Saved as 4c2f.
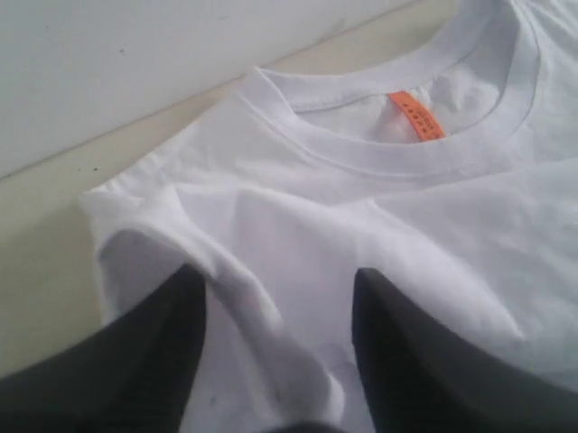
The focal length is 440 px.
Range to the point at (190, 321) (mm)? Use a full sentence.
Looking through the camera, the point at (190, 321) is about 106 mm away.
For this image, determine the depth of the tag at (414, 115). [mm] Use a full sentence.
The camera sees the tag at (414, 115) at a depth of 246 mm.
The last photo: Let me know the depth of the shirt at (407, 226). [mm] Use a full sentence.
The camera sees the shirt at (407, 226) at a depth of 210 mm.
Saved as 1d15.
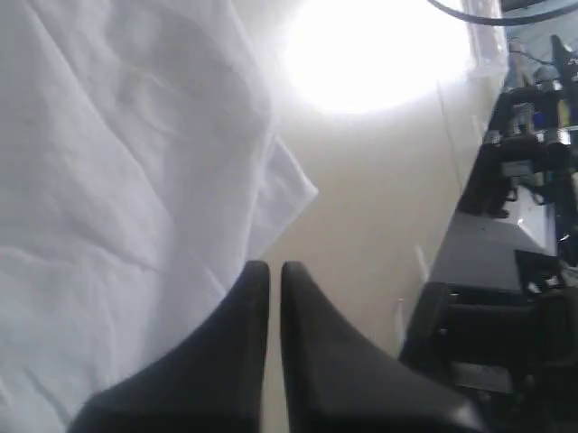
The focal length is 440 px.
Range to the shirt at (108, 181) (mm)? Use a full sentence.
Looking through the camera, the shirt at (108, 181) is about 212 mm away.
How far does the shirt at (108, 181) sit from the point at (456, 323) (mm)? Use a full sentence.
The straight-line distance between the point at (456, 323) and the shirt at (108, 181) is 459 mm.
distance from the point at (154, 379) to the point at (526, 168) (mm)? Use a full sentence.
distance from the point at (154, 379) to the point at (526, 168) is roughly 1428 mm
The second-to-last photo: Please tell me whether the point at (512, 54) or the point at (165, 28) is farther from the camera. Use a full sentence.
As for the point at (512, 54) and the point at (165, 28), the farther away is the point at (512, 54).
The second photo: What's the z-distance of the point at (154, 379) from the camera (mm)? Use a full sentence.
The point at (154, 379) lies at roughly 61 mm from the camera.
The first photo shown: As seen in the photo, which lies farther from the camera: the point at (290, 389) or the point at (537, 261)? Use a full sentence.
When the point at (290, 389) and the point at (537, 261) are compared by camera distance, the farther is the point at (537, 261).
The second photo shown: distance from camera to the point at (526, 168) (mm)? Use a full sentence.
The depth of the point at (526, 168) is 1295 mm.
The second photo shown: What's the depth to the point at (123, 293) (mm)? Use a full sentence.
The range from the camera to the point at (123, 293) is 211 mm.
